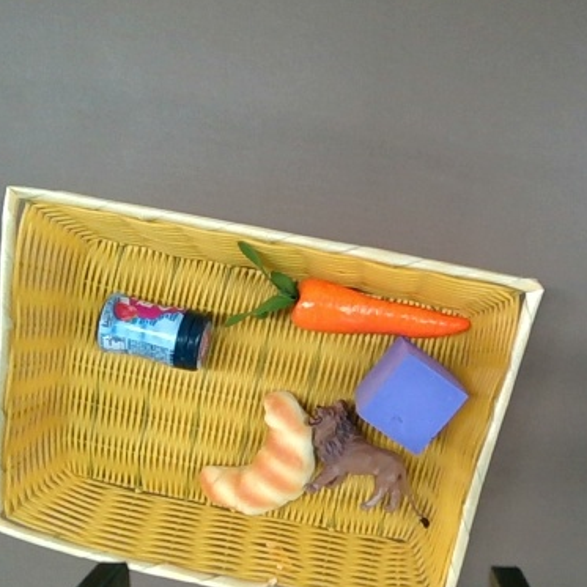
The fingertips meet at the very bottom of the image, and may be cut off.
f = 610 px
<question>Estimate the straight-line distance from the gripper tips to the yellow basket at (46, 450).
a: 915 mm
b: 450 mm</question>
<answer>b</answer>
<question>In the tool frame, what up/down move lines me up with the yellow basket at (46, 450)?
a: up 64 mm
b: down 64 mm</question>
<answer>b</answer>
